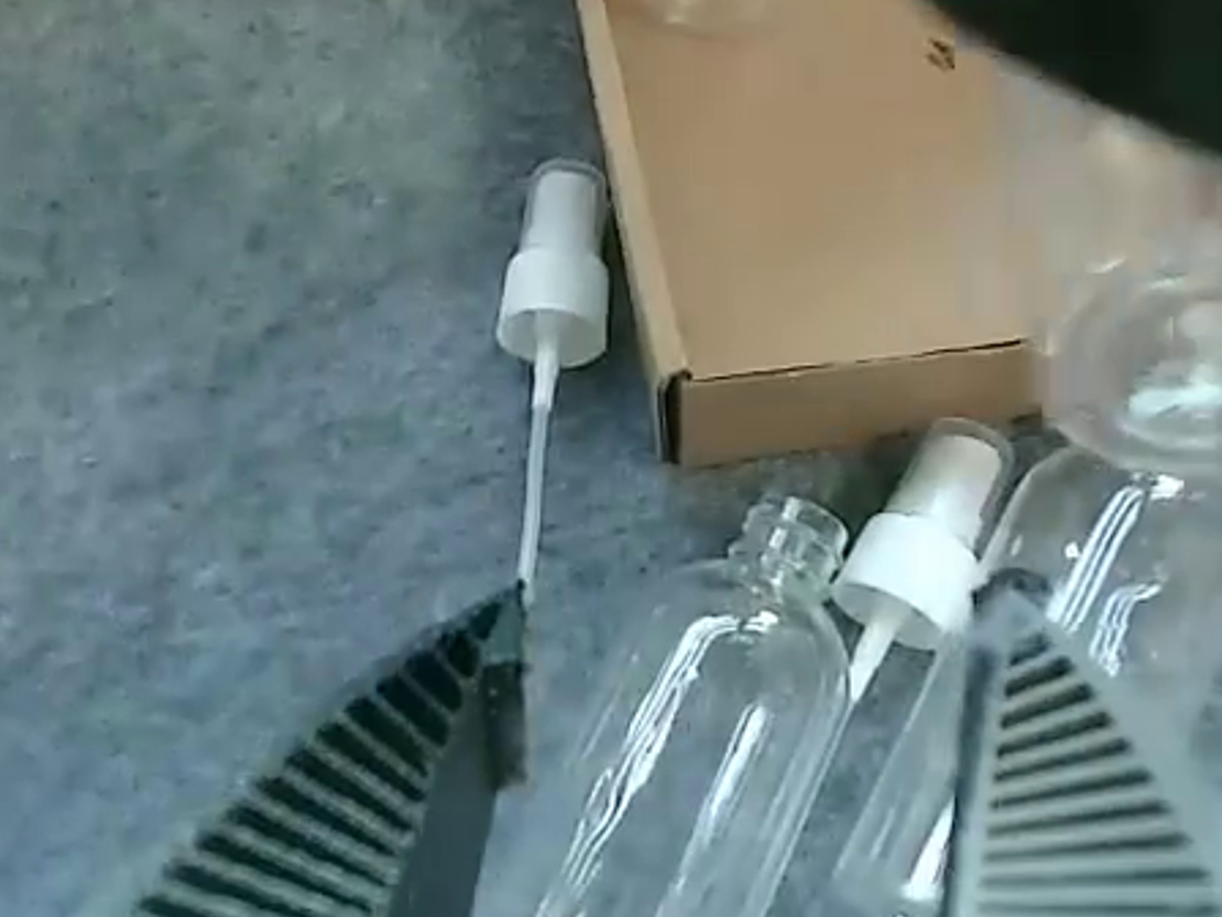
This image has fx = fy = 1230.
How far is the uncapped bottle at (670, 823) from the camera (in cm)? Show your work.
Real size: about 4.2 cm
Endpoints: (565, 775), (778, 873)
Size in the image = sqrt((778 - 565)^2 + (873 - 775)^2) = 234 px
Depth = focal length * real size / size in the image = 1230 * 4.2 / 234 = 22.1 cm
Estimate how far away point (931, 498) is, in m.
0.230
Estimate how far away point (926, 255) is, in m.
0.264
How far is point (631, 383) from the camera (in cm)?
26.1
